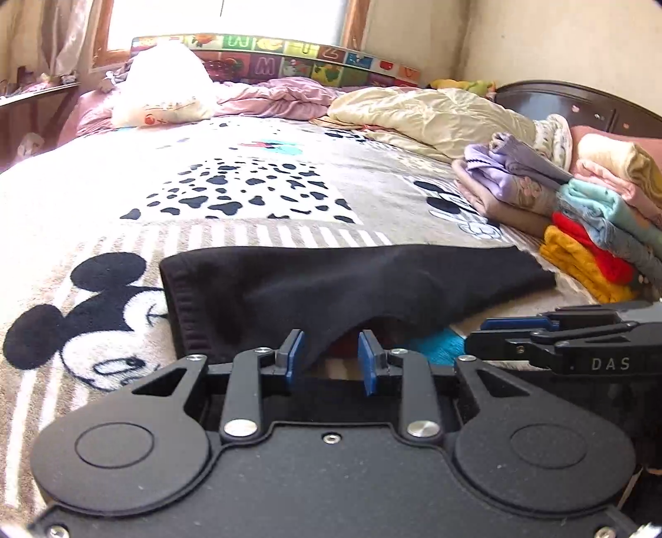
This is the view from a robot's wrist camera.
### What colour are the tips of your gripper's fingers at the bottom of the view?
The fingertips of the gripper are blue.

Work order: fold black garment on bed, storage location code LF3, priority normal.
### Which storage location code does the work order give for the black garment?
Location code LF3

### Guess how far the point at (251, 242) is from the lens. Report lengths in cm. Round it.
30 cm

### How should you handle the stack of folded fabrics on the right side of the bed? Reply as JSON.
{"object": "stack of folded fabrics", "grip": "gentle pinch on the folded edge", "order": "take the top item first", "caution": "lift slowly so the pile does not topple or unfold"}

### What's the depth of the point at (409, 24) in this frame? Report lengths in cm. Round it.
141 cm

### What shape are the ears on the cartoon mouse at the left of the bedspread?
The cartoon mouse's ears are round.

### What's the camera's distance to the point at (404, 392)? Report lengths in cm. Round it.
8 cm

